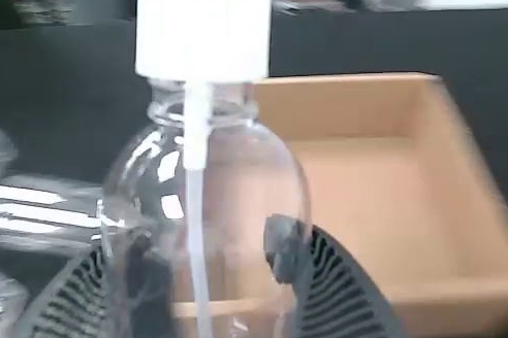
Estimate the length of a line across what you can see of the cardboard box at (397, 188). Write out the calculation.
True size ≈ 16.1 cm
Edges: (339, 76), (473, 336)
Size in pixels = √((473 − 339)² + (336 − 76)²) = 292 px
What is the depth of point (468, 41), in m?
0.38
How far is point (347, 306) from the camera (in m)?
0.09
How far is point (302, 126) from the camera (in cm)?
31.5
